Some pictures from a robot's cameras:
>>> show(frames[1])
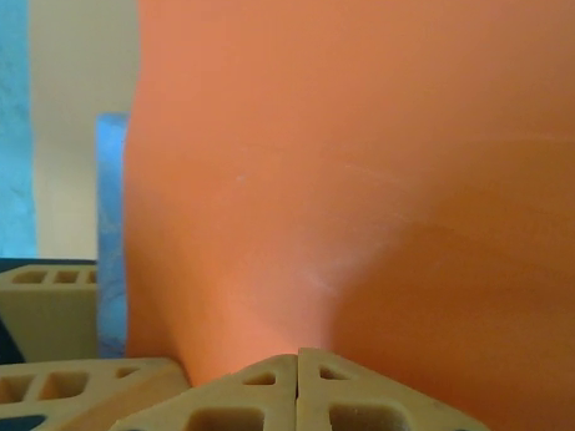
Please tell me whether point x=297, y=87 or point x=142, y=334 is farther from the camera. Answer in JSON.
{"value": "point x=142, y=334"}
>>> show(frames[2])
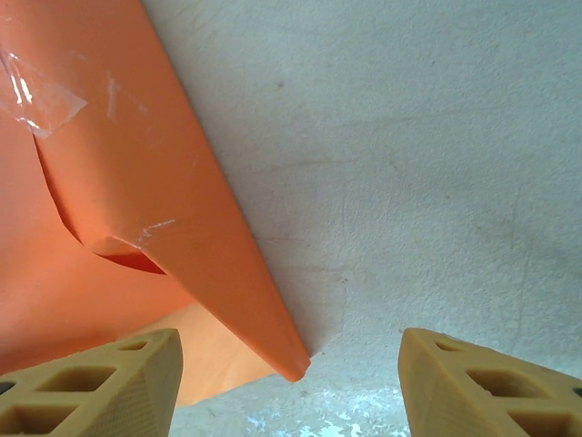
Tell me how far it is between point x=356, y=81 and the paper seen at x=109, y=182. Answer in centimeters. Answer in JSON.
{"value_cm": 9.6}
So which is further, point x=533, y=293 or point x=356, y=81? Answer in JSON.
{"value": "point x=356, y=81"}
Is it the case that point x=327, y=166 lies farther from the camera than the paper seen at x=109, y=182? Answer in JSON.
{"value": true}
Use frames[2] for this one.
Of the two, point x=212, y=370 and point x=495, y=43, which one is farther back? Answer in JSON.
{"value": "point x=212, y=370"}
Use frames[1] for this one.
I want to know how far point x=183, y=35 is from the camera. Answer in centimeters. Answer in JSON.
{"value_cm": 10.6}
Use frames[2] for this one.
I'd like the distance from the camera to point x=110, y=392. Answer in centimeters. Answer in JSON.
{"value_cm": 6.2}
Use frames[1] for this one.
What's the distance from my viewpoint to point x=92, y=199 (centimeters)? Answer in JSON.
{"value_cm": 29.1}
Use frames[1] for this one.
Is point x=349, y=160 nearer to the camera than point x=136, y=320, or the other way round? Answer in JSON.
{"value": "point x=349, y=160"}
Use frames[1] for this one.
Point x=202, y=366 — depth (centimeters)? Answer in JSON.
{"value_cm": 12.9}
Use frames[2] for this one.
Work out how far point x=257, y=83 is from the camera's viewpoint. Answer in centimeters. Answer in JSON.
{"value_cm": 15.8}
